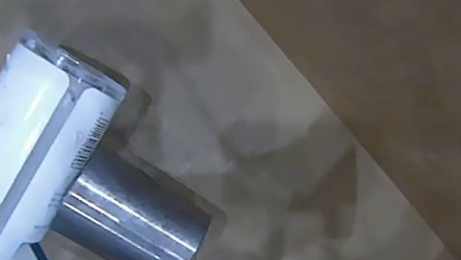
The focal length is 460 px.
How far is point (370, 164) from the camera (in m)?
0.226
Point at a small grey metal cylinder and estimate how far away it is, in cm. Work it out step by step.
Location: (119, 213)
Opposite edges: (107, 259), (159, 182)
Apparent size = √((159 - 107)² + (259 - 182)²) = 93 px
Real size ≈ 3.5 cm
Distance from the camera = focal length · real size / apparent size = 460 · 3.5 / 93 = 17.3 cm
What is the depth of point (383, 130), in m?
0.190
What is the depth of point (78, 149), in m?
0.160
